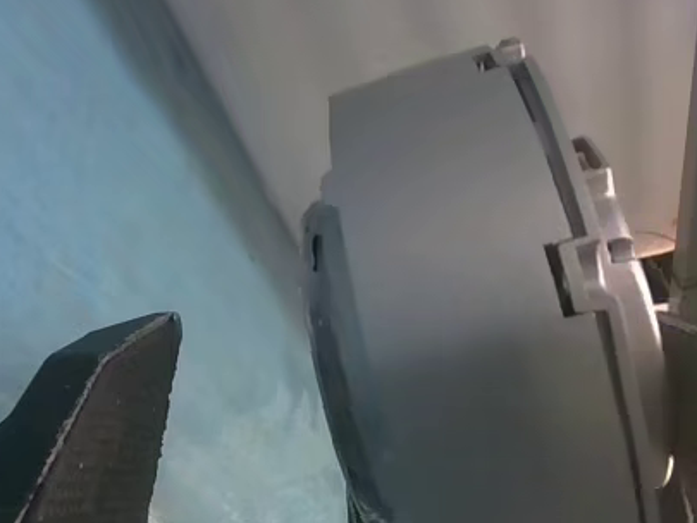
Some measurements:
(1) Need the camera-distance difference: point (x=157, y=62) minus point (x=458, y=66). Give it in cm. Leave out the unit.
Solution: 37.6
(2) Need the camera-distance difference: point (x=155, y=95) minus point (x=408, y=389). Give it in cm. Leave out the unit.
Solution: 37.3
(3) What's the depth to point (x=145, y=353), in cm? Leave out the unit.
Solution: 9.0
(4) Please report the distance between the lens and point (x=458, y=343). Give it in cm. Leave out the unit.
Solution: 8.6
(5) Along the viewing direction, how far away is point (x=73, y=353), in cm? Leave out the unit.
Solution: 7.9
